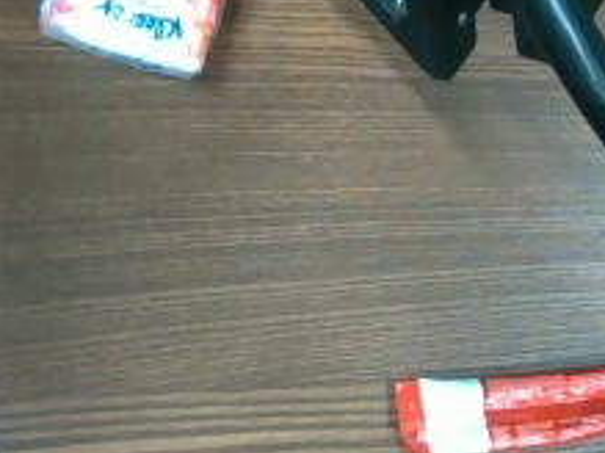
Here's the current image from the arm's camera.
Q1. Point (443,75) and point (238,330): which of them is farther from the lens?
A1. That would be point (238,330).

Q2. Less than 70 cm from the camera: is that where point (476,106) is? Write 1 for yes and 0 for no.
A2. 1

Q3. Let me check the distance from point (443,75) to point (133,291).
A3. It's about 13.7 cm.

Q4. What's the range from the camera to point (128,172)?
A4. Looks like 33.1 cm.

Q5. What's the length of the vector from point (128,172) to point (476,106)?
A5. About 14.1 cm, straight-line.

Q6. Please tell me the depth of point (133,291) as seen from the camera.
A6. Looks like 33.1 cm.

